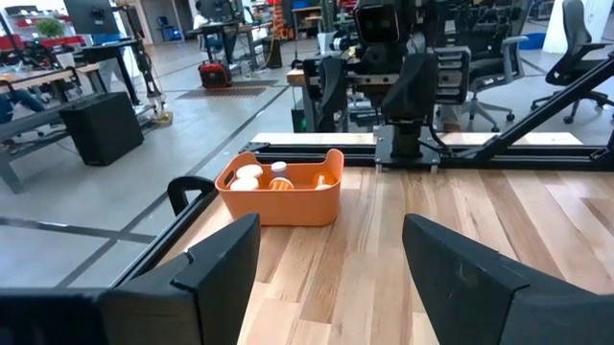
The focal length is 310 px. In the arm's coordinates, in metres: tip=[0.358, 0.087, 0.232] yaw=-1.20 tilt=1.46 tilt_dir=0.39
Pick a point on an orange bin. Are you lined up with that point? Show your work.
Orange bin: at (283, 196)
Spot straight below the gripper: below the image
Gap right in the image ≈ -0.069 m
Gap up in the image ≈ 0.308 m
Image right, in the arm's axes = (cos(yaw), sin(yaw)) = (cos(-1.20), sin(-1.20)) = (0.362, -0.932)
Image up, in the arm's axes = (-sin(yaw), cos(yaw)) = (0.932, 0.362)
Move = gap right · image right + gap up · image up = -0.069 · (0.362, -0.932) + 0.308 · (0.932, 0.362) = (0.262, 0.176) m
New position = tip + move = (0.358, 0.087) + (0.262, 0.176) = (0.620, 0.263) m
Length of the move = √(0.262² + 0.176²) = 0.316 m
Lined up (within 0.02 m)? 0.316 ≥ 0.02, so no
